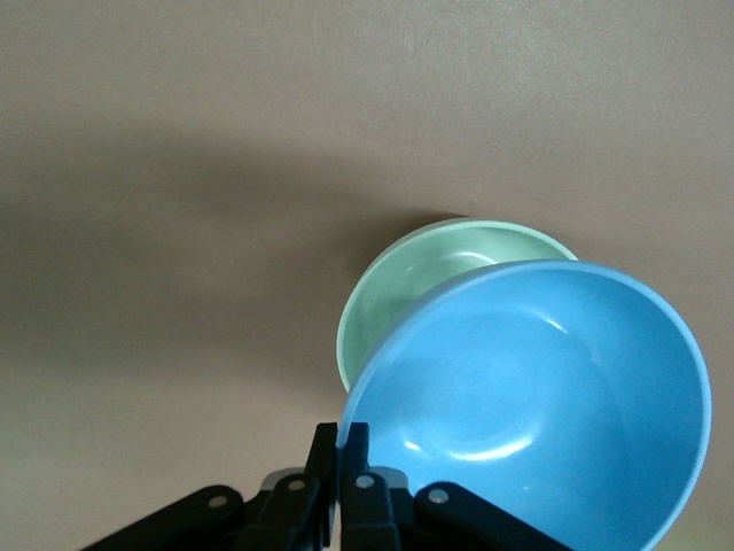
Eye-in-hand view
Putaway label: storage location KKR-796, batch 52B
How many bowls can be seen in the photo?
Two bowls

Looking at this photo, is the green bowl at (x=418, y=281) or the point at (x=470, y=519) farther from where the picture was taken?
The green bowl at (x=418, y=281)

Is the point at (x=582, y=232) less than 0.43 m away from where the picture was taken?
Yes

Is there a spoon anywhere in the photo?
No, there isn't

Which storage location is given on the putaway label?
KKR-796

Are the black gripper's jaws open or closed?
The gripper's jaws are closed.

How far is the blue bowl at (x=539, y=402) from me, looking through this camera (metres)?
0.190 m

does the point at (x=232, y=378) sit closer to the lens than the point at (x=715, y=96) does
No

